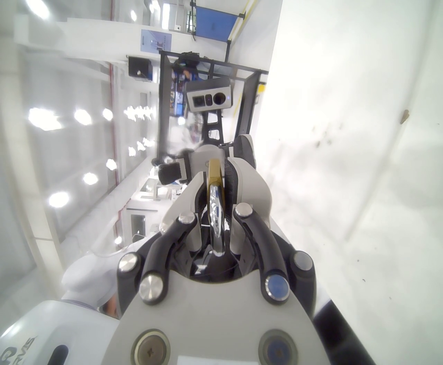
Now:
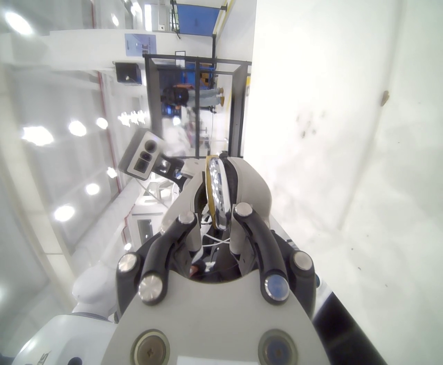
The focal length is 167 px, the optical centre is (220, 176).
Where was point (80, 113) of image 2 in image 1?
[87, 102]
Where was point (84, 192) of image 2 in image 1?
[81, 180]
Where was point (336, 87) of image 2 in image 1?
[356, 102]
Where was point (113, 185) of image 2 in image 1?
[111, 177]
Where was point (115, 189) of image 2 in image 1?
[113, 181]
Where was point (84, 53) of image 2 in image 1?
[99, 44]
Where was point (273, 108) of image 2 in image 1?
[287, 117]
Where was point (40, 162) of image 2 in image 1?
[41, 146]
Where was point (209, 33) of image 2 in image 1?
[224, 38]
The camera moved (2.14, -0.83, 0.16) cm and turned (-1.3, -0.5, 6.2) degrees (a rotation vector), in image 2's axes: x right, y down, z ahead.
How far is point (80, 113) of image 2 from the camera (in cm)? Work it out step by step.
Same point in image 1: (87, 102)
Lens distortion: too large to triangulate
Depth by eye ≈ 395.8 cm
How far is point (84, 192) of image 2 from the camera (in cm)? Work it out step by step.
Same point in image 1: (81, 180)
Lens distortion: too large to triangulate
Depth by eye ≈ 435.4 cm
